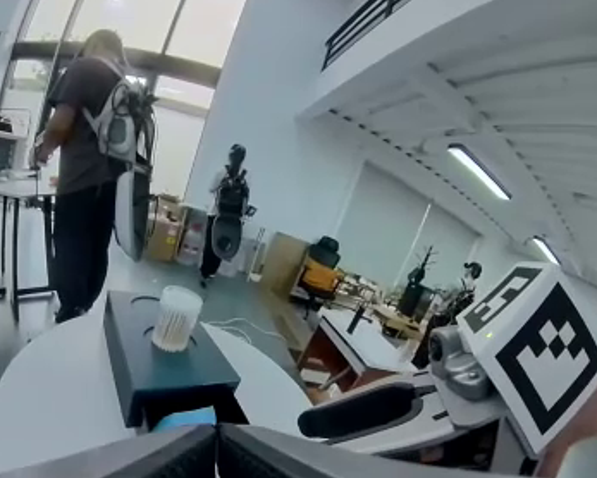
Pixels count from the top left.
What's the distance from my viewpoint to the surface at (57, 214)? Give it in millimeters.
The camera is 828 mm from the surface at (57, 214).
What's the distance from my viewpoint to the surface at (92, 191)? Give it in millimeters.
The camera is 872 mm from the surface at (92, 191).
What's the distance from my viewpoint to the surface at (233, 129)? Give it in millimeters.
The camera is 3642 mm from the surface at (233, 129).
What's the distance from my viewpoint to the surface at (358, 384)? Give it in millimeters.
The camera is 1280 mm from the surface at (358, 384).
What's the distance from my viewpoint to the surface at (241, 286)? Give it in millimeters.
The camera is 3172 mm from the surface at (241, 286).
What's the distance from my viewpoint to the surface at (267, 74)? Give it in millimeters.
The camera is 3680 mm from the surface at (267, 74).
